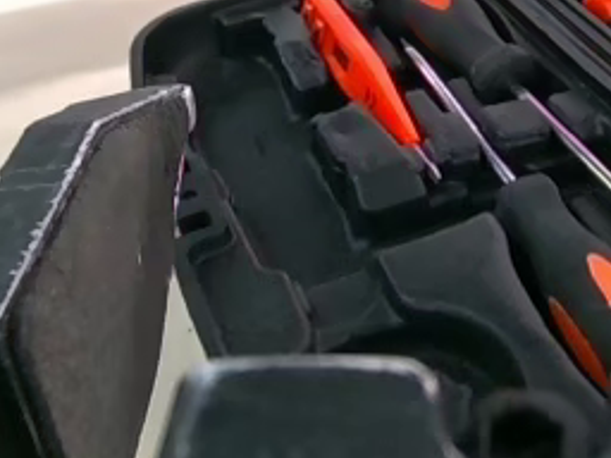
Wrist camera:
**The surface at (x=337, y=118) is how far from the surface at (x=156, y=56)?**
Around 8.5 centimetres.

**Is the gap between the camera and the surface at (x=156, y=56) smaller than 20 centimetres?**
No.

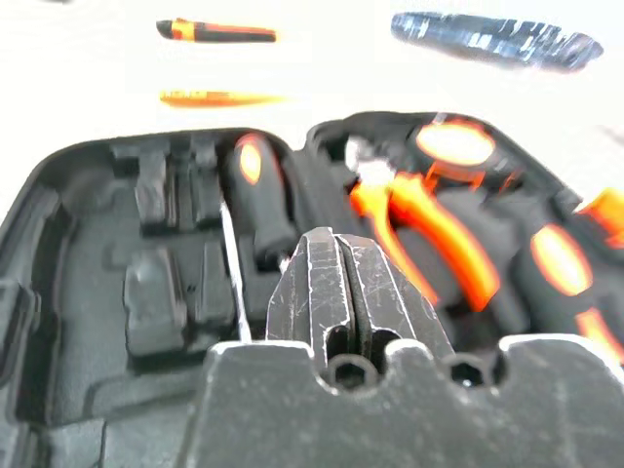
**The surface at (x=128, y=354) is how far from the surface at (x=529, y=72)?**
Around 43.0 centimetres.

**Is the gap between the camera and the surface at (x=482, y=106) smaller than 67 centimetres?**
Yes.

